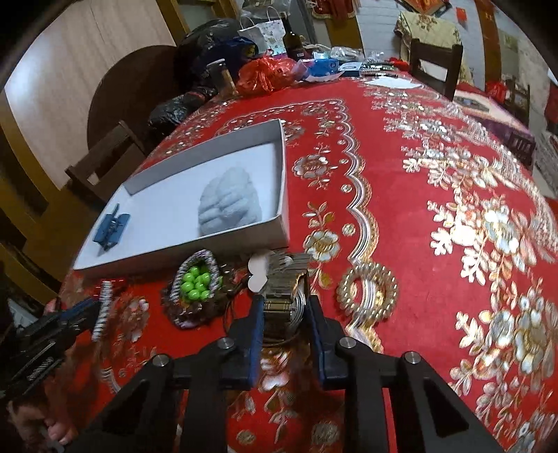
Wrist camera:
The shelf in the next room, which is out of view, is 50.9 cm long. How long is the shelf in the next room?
The shelf in the next room is 50.9 cm long.
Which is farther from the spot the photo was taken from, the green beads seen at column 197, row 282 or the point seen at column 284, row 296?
the green beads
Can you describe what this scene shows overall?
A long table is covered with a red cloth that has a white and gold floral pattern, and a black gripper reaches in from the near edge. Near the gripper are a white open box and several bracelet-like items, some of them beaded. Chairs stand around the table, and bags and other household clutter sit toward the far end.
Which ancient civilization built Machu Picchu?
The Inca
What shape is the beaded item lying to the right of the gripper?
It is a ring shape with an open middle.
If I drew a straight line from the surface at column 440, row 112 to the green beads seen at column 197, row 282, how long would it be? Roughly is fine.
~0.49 meters
